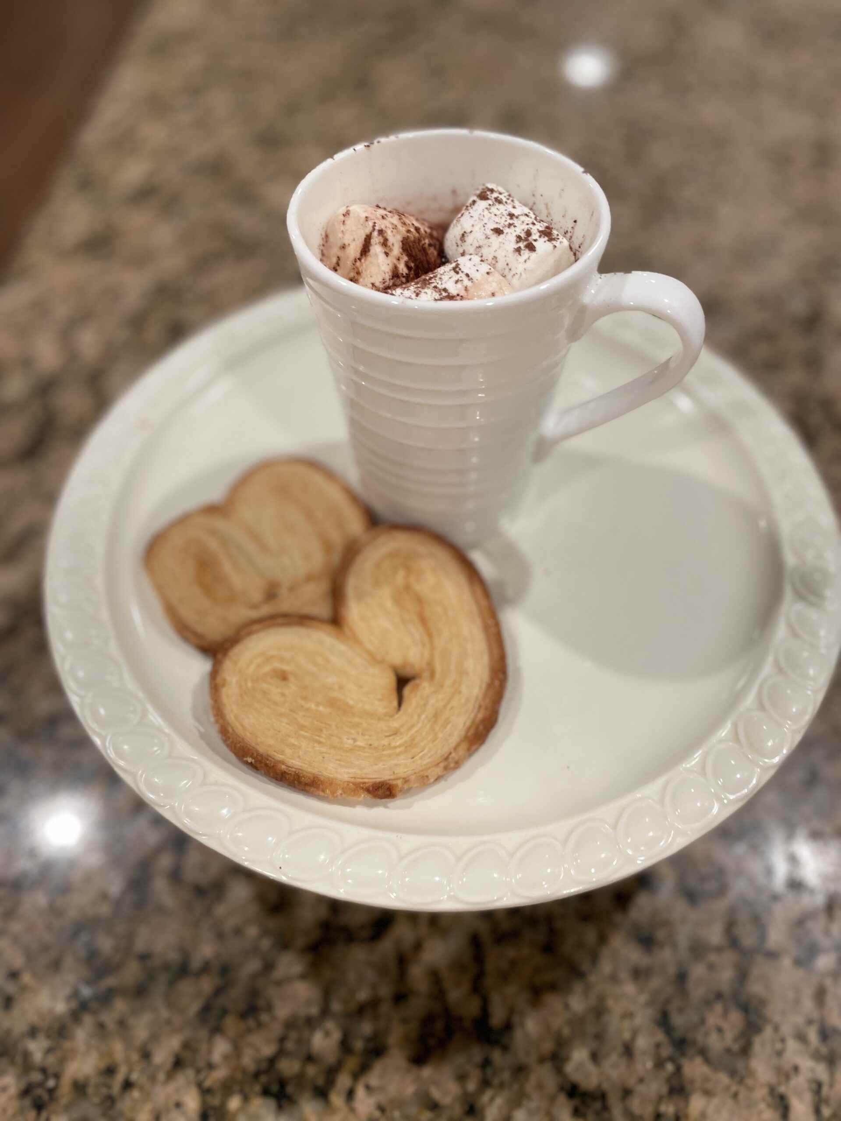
teleop here, will the heart-shaped pastry near <368, 674> fit between the pads at 0.04 meters open? Answer yes or no. Answer: No.
how far is the heart-shaped pastry near <368, 674> from the marshmallow near <508, 239> in real life Answer: Roughly 0.136 meters.
Please compare the rim of mug near <447, 305> and the heart-shaped pastry near <368, 674> and say which is nearer to the camera. Answer: The rim of mug.
Is the marshmallow near <508, 239> or the rim of mug near <447, 305> the larger object? Answer: The rim of mug.
